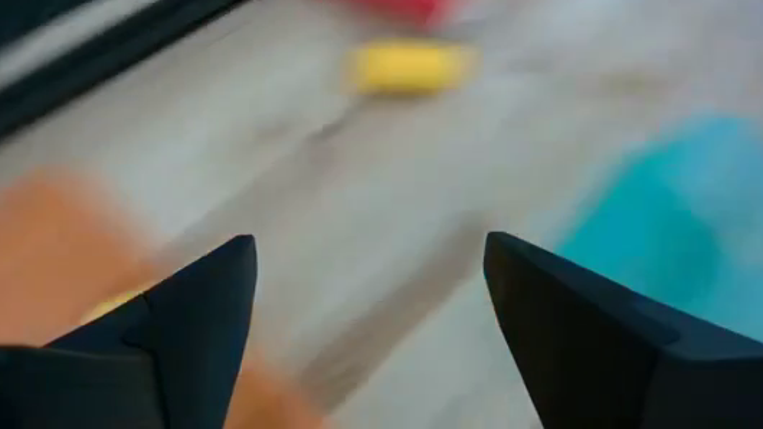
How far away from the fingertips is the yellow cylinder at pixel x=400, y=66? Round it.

Roughly 8 inches

